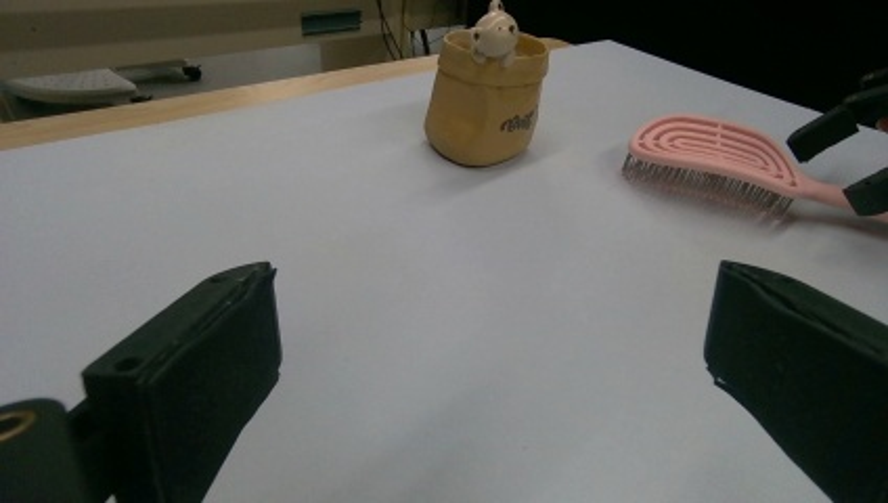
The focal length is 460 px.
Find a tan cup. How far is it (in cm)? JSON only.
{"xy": [482, 114], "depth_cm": 30.4}
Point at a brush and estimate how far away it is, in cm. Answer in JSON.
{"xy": [700, 158], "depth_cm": 31.7}
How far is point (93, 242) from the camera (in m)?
0.234
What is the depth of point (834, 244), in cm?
30.2
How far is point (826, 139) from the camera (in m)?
0.324
